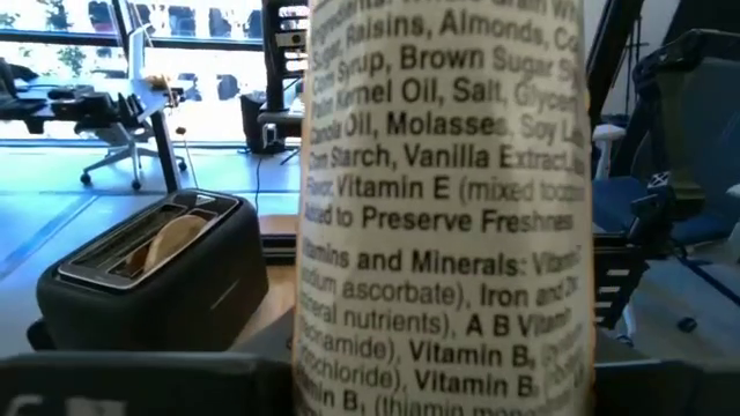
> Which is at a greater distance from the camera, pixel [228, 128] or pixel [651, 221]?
Pixel [228, 128].
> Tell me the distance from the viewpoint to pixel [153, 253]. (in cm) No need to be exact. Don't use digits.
Forty centimetres.
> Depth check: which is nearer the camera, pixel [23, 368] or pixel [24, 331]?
Pixel [23, 368].
